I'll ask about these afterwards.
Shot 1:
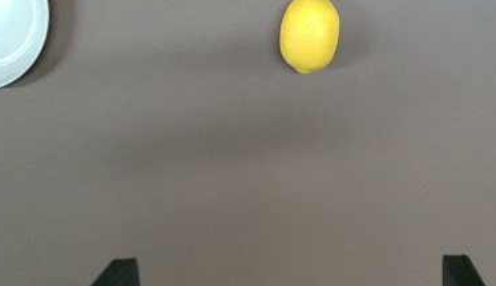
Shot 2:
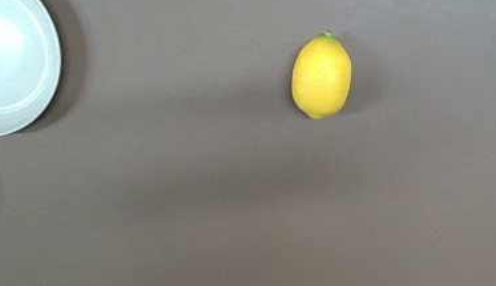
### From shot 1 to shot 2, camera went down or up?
Up

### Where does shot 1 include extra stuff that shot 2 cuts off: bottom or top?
Bottom

